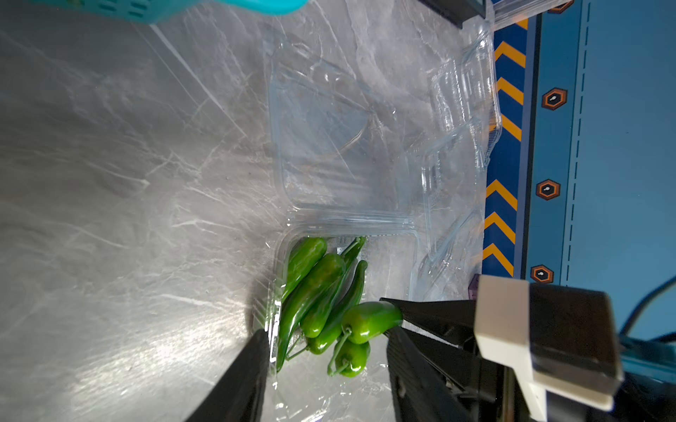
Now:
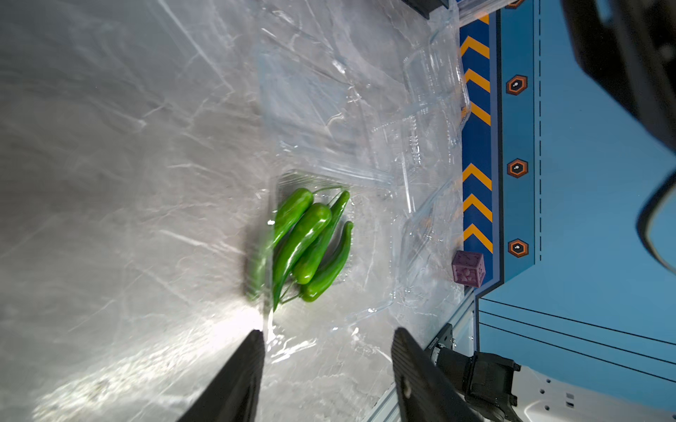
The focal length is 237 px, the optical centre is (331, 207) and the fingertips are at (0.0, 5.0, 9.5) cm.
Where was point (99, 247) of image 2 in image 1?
[96, 321]
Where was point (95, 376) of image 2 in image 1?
out of view
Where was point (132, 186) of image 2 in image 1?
[132, 252]
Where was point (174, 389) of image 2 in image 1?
out of view
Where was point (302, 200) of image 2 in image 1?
[314, 250]
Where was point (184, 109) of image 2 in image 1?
[191, 162]
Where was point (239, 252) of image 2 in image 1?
[245, 306]
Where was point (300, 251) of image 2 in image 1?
[309, 303]
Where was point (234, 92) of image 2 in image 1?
[246, 136]
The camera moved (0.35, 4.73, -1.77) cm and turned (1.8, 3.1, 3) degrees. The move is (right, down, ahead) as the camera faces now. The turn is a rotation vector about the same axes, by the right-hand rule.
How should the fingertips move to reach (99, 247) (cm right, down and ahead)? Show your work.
In image 1: (96, 321)
Lens distortion: small
Corrected for the turn = (96, 321) rotated by (-1.8, -3.1, -3) degrees = (72, 351)
Parallax in y = 351 - 247 = 104 px
Pixels from centre = 351 - 207 = 144 px
Depth = (focal length * move down - pixels from centre * move ahead) / parallax = (237 * 4.73 - 144 * (-1.77)) / 104 = (1121.01 - (-254.88)) / 104 = 1375.89 / 104 = 13.2 cm
Right of the camera = (x - centre x) * depth / focal length = (99 - 331) * 13.2 / 237 = -12.9 cm
Down from the camera = (y - centre y) * depth / focal length = (247 - 207) * 13.2 / 237 = 2.2 cm
From the fingertips = (right, down, depth) - fingertips = (-12.9, 2.2, 13.2) - (0.0, 5.0, 9.5) = (-12.9, -2.8, 3.7) cm
Between the fingers? no
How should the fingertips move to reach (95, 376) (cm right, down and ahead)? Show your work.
In image 1: out of view, so can't triangulate
Depth ≈ 13.7 cm
Right of the camera ≈ -13.7 cm
Down from the camera ≈ 9.2 cm
From the fingertips = (right, down, depth) - fingertips = (-13.7, 9.2, 13.7) - (0.0, 5.0, 9.5) = (-13.7, 4.2, 4.2) cm
Between the fingers? no
